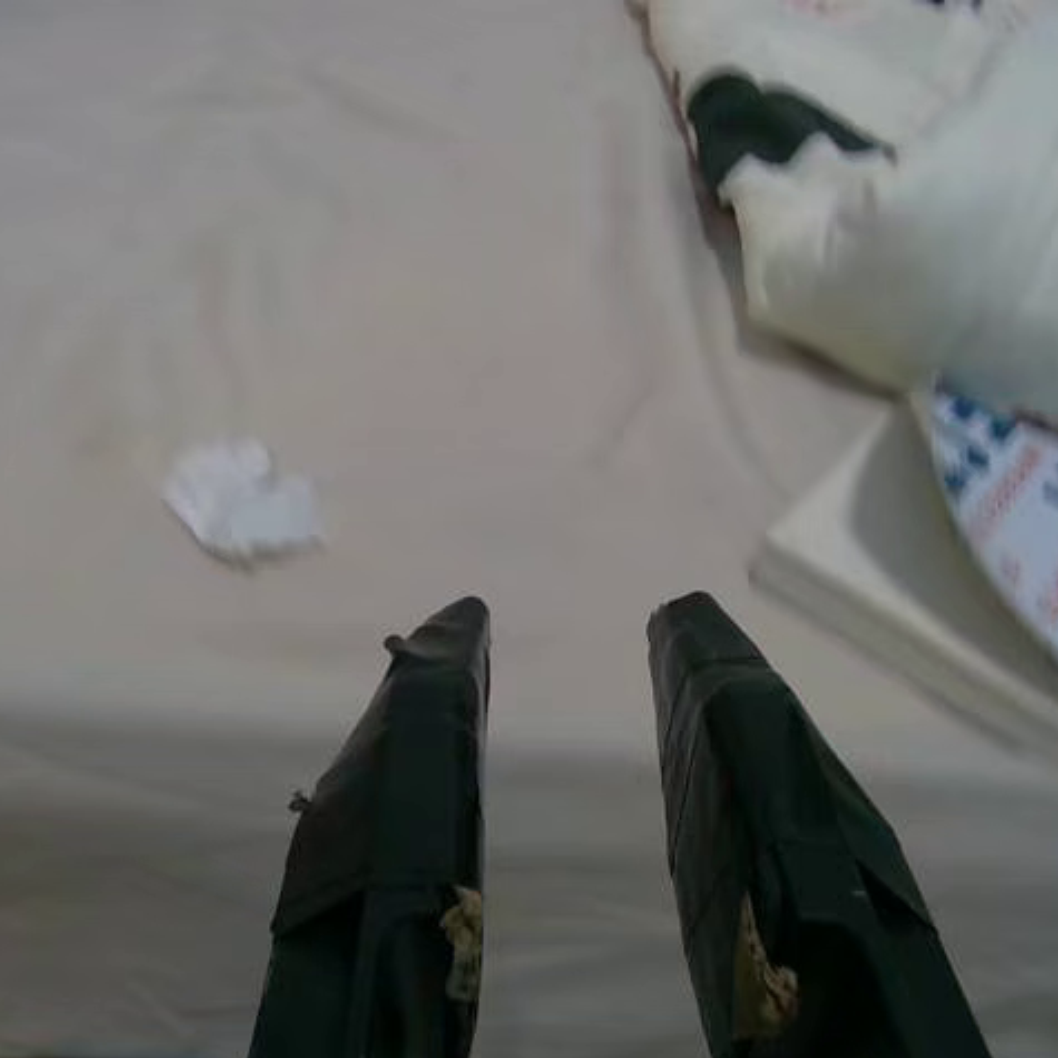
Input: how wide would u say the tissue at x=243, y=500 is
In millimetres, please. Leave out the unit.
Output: 52
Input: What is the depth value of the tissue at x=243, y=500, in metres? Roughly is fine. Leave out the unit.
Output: 0.35
